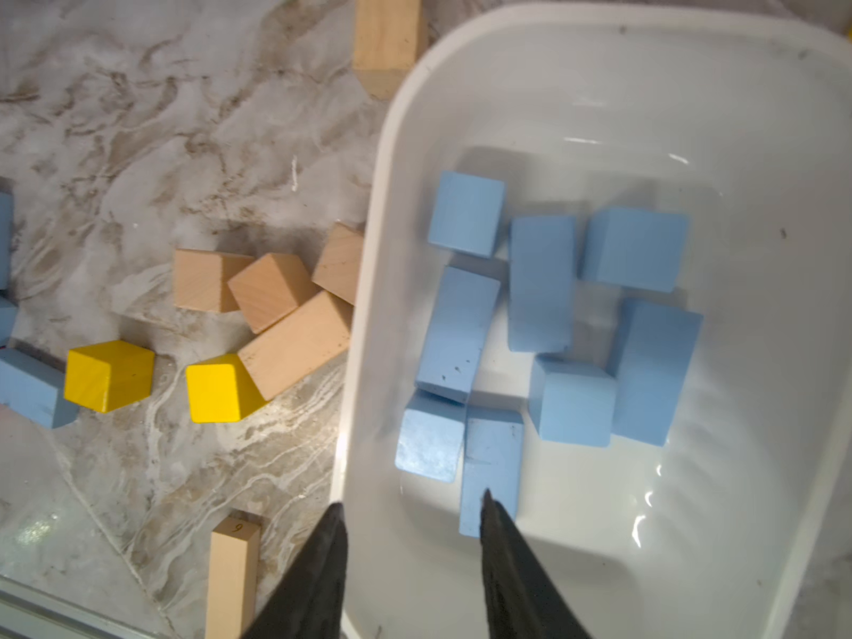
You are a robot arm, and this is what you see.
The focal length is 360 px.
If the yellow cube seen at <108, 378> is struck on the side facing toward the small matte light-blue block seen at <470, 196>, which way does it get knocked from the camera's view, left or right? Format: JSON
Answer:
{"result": "left"}
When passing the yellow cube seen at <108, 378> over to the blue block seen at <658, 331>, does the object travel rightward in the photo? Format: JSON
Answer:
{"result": "yes"}
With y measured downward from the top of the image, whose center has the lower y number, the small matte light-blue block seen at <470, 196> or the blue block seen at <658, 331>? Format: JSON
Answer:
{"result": "the small matte light-blue block"}
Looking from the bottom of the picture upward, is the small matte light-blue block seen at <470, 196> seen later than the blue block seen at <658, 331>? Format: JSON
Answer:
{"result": "yes"}
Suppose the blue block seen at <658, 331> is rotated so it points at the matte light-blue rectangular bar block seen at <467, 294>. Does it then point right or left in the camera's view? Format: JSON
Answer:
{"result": "left"}
